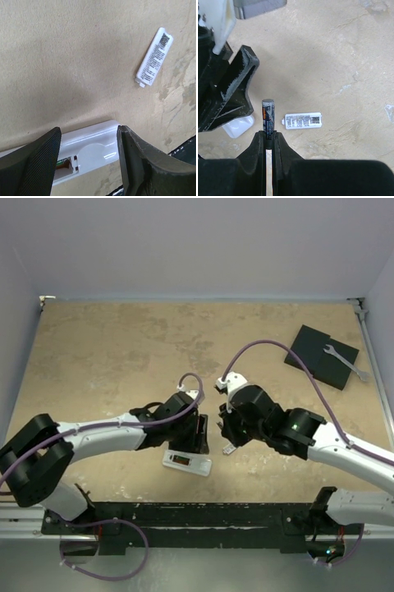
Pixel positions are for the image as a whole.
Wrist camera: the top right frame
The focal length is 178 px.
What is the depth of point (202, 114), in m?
0.173
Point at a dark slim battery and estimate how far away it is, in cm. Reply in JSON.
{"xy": [268, 115], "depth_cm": 13.6}
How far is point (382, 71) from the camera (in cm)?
26.4
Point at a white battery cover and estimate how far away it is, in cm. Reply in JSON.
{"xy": [302, 121], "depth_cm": 27.7}
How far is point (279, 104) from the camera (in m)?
0.285
